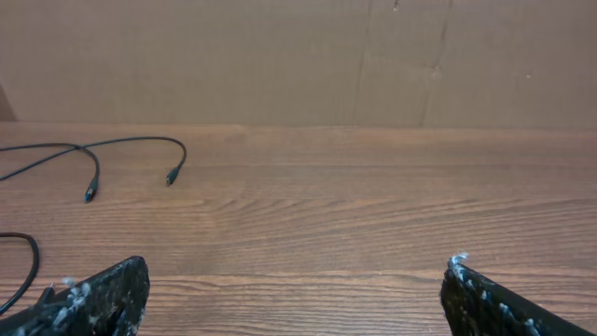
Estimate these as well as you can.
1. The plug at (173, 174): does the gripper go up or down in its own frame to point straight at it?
Down.
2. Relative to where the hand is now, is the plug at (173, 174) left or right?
Left.
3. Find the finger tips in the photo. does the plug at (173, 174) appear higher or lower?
Higher.
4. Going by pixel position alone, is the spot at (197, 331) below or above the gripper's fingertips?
Below.
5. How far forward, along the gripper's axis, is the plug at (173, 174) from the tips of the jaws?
About 12.4in.
